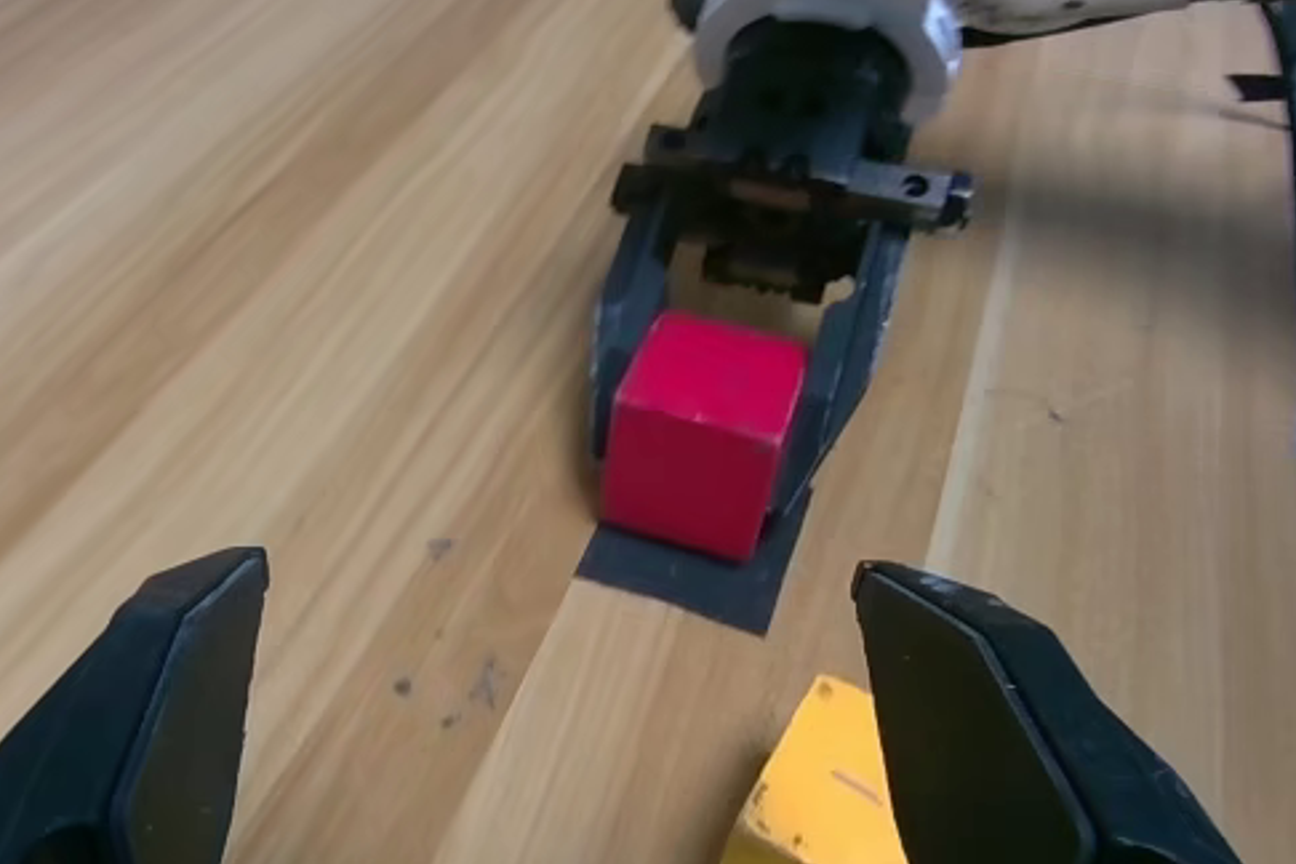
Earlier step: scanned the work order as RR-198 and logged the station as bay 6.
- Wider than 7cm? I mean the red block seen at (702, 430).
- no
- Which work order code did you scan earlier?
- RR-198.
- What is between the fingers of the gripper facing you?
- A red block.
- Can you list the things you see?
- Red block, yellow block, black patch, another gripper, your gripper fingers, wooden surface.
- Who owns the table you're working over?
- Can't tell from the photo.
